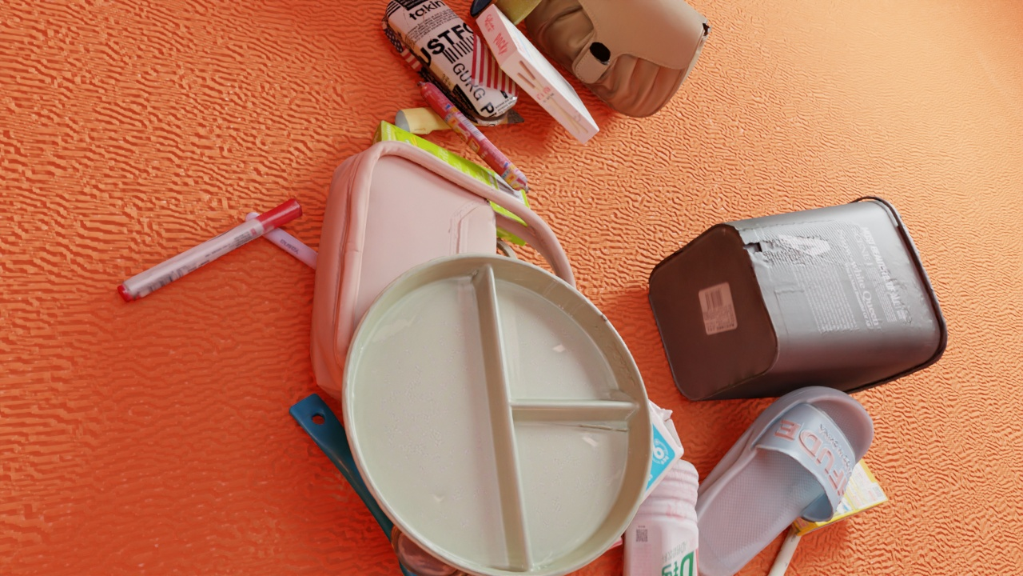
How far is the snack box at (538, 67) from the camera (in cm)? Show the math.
Opposite edges: (472, 7), (591, 138)
Real size across the view ≈ 18.6 cm
Apparent size = √((591 - 472)² + (138 - 7)²) = 177 px
Focal length ≈ 730 px
Distance from the camera = focal length × real size / apparent size = 730 × 18.6 / 177 = 76.7 cm
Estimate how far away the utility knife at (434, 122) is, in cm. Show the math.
Opposite edges: (394, 120), (523, 120)
Real size across the view ≈ 13.2 cm
Apparent size = 523 - 394 = 129 px
Distance from the camera = focal length × real size / apparent size = 730 × 13.2 / 129 = 74.7 cm
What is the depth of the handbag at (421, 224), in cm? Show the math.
Opposite edges: (310, 359), (559, 240)
Real size across the view ≈ 22.4 cm
Apparent size = √((559 - 310)² + (359 - 240)²) = 276 px
Distance from the camera = focal length × real size / apparent size = 730 × 22.4 / 276 = 59.2 cm
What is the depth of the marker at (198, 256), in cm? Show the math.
Opposite edges: (121, 295), (300, 205)
Real size across the view ≈ 15.0 cm
Apparent size = √((300 - 121)² + (295 - 205)²) = 200 px
Distance from the camera = focal length × real size / apparent size = 730 × 15.0 / 200 = 54.8 cm
